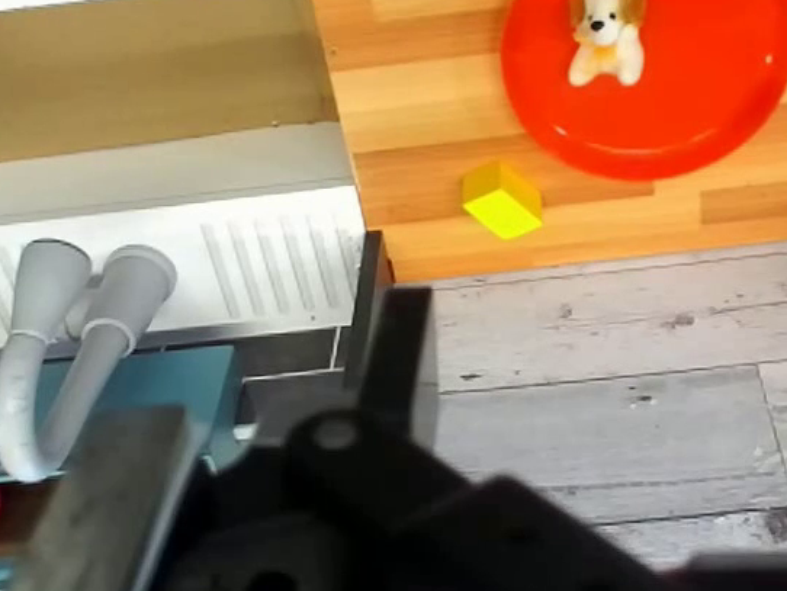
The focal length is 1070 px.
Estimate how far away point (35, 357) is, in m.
0.59
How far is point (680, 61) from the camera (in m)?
0.66
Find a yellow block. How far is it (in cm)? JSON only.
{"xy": [498, 196], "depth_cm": 70.2}
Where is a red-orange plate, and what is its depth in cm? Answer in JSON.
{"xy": [646, 131], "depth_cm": 68.3}
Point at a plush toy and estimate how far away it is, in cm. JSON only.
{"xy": [609, 7], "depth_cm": 60.3}
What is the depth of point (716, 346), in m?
0.67
